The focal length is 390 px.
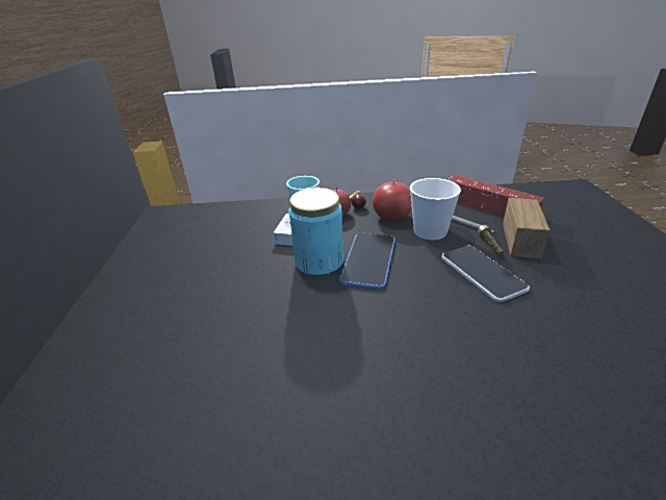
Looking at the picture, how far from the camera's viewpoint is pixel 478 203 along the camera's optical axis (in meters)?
0.845

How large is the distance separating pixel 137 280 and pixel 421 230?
525mm

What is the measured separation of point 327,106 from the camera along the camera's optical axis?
3.853 ft

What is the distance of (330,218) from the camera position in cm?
62.1

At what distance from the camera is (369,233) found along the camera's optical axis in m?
0.770

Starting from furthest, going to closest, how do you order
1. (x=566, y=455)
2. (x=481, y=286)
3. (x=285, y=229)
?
(x=285, y=229) > (x=481, y=286) > (x=566, y=455)

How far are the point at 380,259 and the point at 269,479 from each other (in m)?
0.396

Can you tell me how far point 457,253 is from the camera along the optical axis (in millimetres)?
701

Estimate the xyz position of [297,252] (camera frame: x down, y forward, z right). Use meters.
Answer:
(0.004, 0.667, -0.061)

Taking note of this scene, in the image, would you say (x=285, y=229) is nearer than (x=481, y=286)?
No

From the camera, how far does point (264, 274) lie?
68.9 centimetres

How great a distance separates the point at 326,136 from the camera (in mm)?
1224

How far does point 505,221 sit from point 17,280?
0.807m

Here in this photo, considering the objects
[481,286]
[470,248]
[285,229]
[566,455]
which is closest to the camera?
[566,455]

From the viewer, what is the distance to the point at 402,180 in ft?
4.328

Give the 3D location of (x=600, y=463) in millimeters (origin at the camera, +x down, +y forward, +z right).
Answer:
(216, 399, 272)

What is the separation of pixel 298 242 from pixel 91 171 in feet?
1.341

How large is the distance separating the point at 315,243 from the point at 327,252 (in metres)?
0.028

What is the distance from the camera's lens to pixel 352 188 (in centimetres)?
132.5

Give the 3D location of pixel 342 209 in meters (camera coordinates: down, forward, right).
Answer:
(-0.084, 0.821, 0.021)

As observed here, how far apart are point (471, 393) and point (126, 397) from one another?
425 mm

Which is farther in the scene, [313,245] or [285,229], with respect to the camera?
[285,229]
